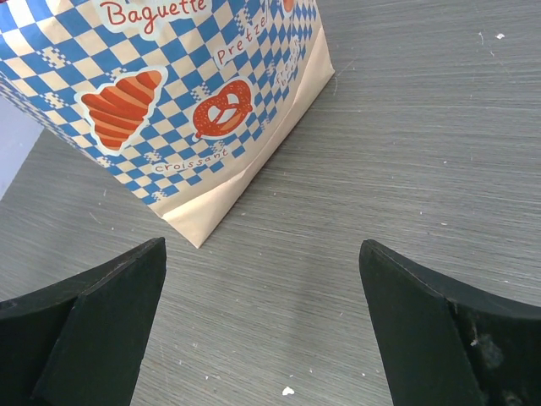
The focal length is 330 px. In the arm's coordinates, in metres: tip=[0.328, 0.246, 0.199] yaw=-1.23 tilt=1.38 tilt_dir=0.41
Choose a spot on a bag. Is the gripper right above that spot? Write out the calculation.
Bag: pixel (179, 93)
Where the gripper would land: (338, 316)
Error right in the image ≈ -0.061 m
Error up in the image ≈ 0.119 m
Image right, in the arm's axes = (cos(yaw), sin(yaw)) = (cos(-1.23), sin(-1.23)) = (0.334, -0.942)
Image up, in the arm's axes = (-sin(yaw), cos(yaw)) = (0.942, 0.334)
Move = error right × image right + error up × image up = -0.061 × (0.334, -0.942) + 0.119 × (0.942, 0.334) = (0.092, 0.097) m
Goal = tip + move = (0.328, 0.246) + (0.092, 0.097) = (0.420, 0.343) m
Distance to move = √(0.092² + 0.097²) = 0.134 m
Lined up (within 0.02 m)? 0.134 ≥ 0.02, so no
